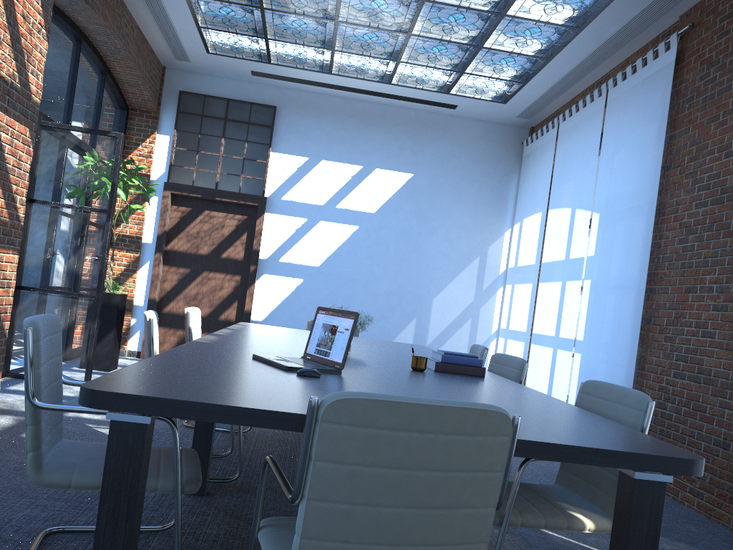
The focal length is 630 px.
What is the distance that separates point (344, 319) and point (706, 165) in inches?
139

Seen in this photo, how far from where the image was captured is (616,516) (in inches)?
78.0

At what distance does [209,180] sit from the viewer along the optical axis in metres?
8.73

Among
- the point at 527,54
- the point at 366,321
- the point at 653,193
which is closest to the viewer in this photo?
the point at 366,321

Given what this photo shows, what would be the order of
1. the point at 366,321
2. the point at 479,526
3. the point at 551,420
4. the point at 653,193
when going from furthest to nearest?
the point at 653,193 → the point at 366,321 → the point at 551,420 → the point at 479,526

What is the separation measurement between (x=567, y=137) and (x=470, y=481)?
267 inches

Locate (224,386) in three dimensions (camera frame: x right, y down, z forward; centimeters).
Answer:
(-45, 27, 202)

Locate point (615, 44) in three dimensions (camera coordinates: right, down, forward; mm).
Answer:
(2441, -2507, 6225)

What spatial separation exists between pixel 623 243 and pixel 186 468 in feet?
15.5

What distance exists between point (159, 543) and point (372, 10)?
5345mm

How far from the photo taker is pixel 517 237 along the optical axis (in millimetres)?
8857

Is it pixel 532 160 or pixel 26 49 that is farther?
pixel 532 160

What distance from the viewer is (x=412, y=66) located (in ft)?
24.7

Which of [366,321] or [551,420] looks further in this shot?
[366,321]

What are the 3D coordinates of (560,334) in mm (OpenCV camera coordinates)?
(2132, 379, 6984)

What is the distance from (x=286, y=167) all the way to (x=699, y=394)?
20.1 feet

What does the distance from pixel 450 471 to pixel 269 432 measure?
381 cm

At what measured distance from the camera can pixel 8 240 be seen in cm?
486

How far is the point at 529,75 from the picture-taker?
7.34 m

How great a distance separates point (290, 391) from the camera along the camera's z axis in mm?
2101

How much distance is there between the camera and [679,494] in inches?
183

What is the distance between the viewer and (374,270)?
29.6 ft
